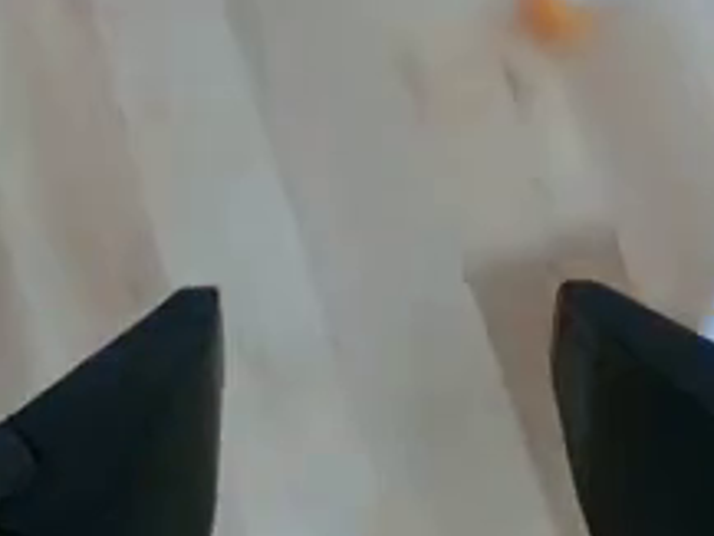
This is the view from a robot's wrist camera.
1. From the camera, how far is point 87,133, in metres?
Depth: 0.338 m.
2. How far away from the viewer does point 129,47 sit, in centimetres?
It's about 34.0 cm away.
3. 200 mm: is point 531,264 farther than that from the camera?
yes
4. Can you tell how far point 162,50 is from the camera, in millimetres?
Point 162,50 sits about 340 mm away.
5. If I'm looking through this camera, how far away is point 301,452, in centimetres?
32.7 cm, roughly.
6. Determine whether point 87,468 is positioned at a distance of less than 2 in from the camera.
no
